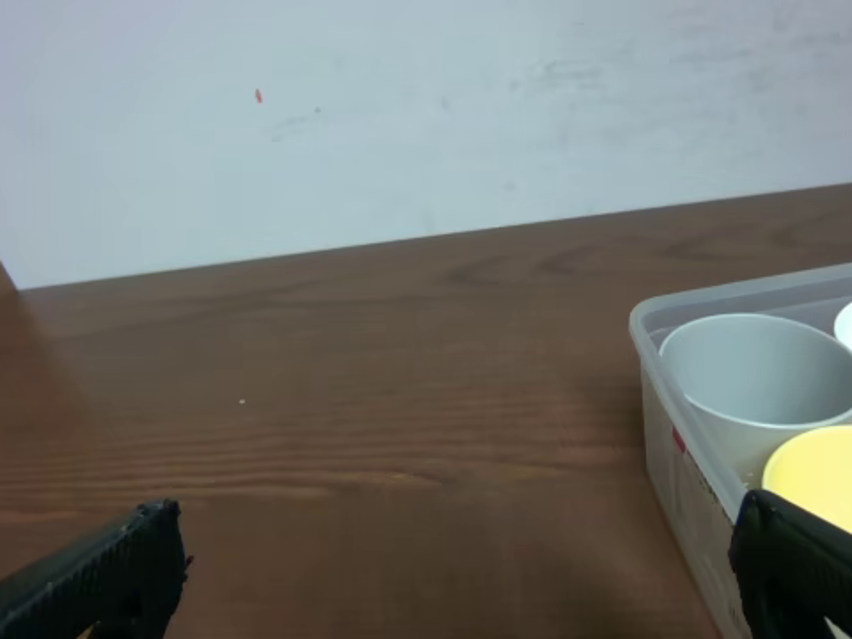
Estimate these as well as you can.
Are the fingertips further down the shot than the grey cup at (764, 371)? yes
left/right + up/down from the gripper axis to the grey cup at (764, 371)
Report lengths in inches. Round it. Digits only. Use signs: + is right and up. (6, -3)
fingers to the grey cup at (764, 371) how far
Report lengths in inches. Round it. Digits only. 9
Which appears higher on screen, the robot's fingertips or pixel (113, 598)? the robot's fingertips
